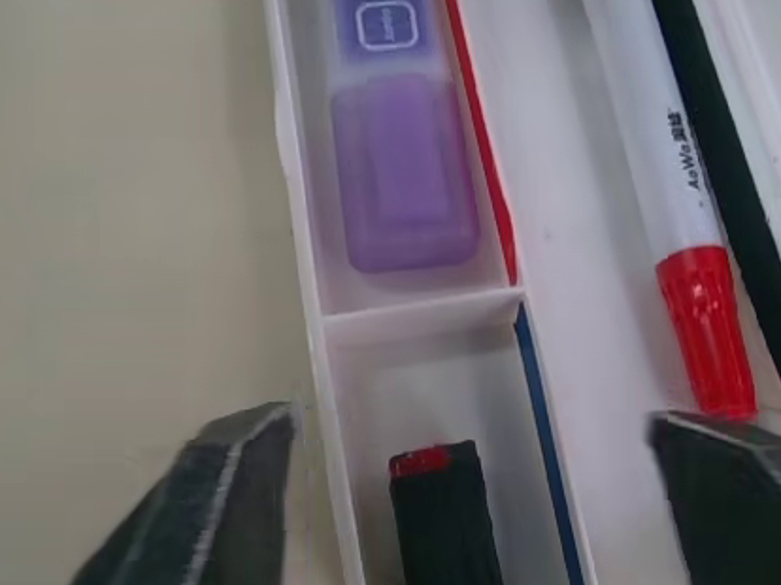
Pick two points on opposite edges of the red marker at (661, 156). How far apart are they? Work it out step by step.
Physical size ≈ 1.3 cm
Opposite edges: (629, 165), (695, 148)
Apparent size = √((695 − 629)² + (165 − 148)²) = 68 px
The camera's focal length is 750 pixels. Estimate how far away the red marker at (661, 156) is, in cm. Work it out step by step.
Depth = focal length × physical size ÷ apparent size = 750 × 1.3 ÷ 68 = 14.3 cm
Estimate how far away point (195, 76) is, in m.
0.165
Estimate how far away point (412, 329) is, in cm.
14.6
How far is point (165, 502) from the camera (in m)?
0.071
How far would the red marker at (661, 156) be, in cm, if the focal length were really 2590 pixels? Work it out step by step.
Depth = focal length × physical size ÷ apparent size = 2590 × 1.3 ÷ 68 = 49.5 cm
